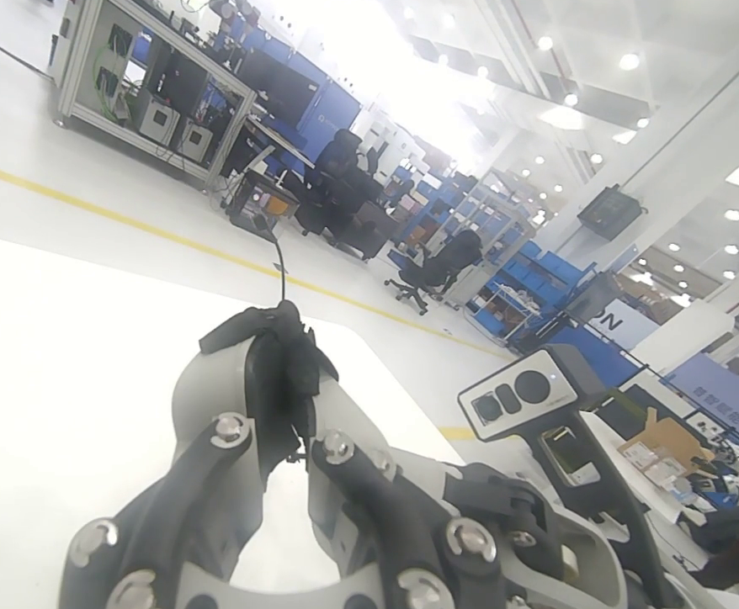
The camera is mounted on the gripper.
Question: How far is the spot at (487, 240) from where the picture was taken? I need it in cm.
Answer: It's roughly 618.2 cm from the lens.

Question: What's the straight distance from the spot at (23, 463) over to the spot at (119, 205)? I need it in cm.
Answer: Looks like 238.2 cm.

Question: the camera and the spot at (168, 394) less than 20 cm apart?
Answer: no

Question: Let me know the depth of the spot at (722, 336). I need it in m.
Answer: Roughly 7.163 m.

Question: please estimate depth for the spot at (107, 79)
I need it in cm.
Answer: Close to 253.2 cm.

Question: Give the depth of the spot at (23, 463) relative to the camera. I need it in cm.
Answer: It's roughly 21.9 cm from the lens.

